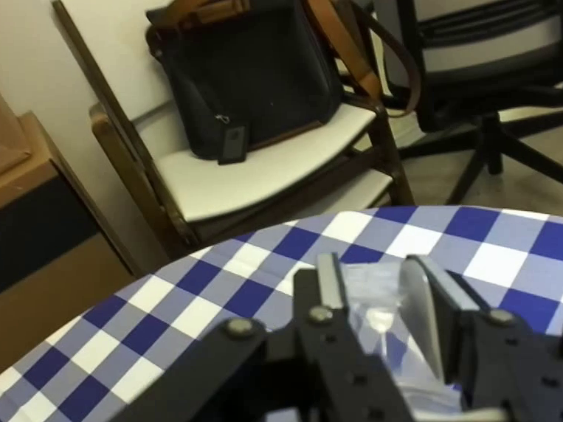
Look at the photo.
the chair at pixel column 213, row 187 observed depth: 111.2 cm.
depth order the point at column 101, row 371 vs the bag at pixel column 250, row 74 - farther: The bag at pixel column 250, row 74.
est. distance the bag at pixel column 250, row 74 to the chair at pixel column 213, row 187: 29.7 cm.
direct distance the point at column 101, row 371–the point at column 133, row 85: 101.4 cm.
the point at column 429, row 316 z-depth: 13.8 cm.
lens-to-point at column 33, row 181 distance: 105.6 cm.
